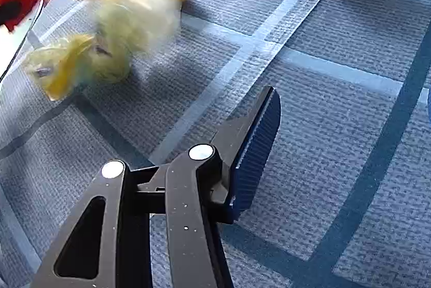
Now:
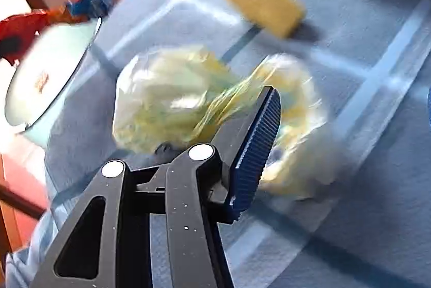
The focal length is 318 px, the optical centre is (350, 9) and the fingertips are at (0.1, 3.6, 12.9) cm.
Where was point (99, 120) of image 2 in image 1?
[26, 94]
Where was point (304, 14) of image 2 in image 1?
out of view
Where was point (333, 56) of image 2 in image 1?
[219, 28]
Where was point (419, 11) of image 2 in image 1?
out of view
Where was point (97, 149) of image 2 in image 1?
[23, 118]
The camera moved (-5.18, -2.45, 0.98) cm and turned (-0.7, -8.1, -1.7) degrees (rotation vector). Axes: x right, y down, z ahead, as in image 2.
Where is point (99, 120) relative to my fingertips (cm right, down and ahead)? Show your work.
Match in image 1: (26, 94)
Lens distortion: significant, but it mostly cancels in the depth
Corrected for the turn = (26, 94) rotated by (0.7, 8.1, 1.7) degrees = (105, 72)
Parallax in y = 72 - 120 = -48 px
Pixels from centre = 72 - 9 = 63 px
Depth = (focal length * move down - pixels from centre * move ahead) / parallax = (318 * (-2.45) - 63 * 0.98) / (-48) = (-779.1 - 61.74) / (-48) = -840.84 / (-48) = 17.5 cm
Right of the camera ~ -19.2 cm
Down from the camera ~ 8.4 cm
Offset = (right, down, depth) - fingertips = (-19.2, 8.4, 17.5) - (0.1, 3.6, 12.9) = (-19.3, 4.8, 4.6) cm
Would the fingertips close on that exact spot? no
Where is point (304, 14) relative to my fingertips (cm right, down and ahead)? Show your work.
Match in image 1: out of view, so can't triangulate
Depth by eye ~ 23.8 cm
Right of the camera = (x - centre x) * depth / focal length = (304 - 350) * 23.8 / 318 = -3.4 cm
Down from the camera = (y - centre y) * depth / focal length = (14 - 9) * 23.8 / 318 = 0.4 cm
Offset = (right, down, depth) - fingertips = (-3.4, 0.4, 23.8) - (0.1, 3.6, 12.9) = (-3.5, -3.2, 10.9) cm
Would the fingertips close on that exact spot? no
